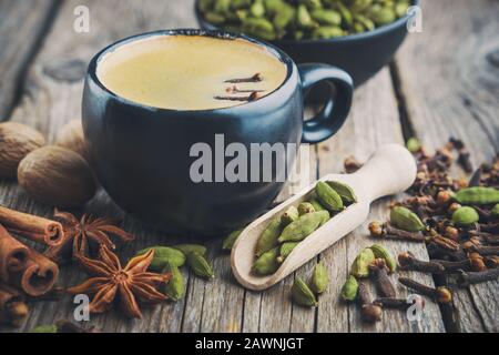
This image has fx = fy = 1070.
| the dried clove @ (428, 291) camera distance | 32.7 cm |
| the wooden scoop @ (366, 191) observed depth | 35.6 cm |
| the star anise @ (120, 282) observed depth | 32.0 cm |
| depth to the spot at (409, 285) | 33.0 cm |
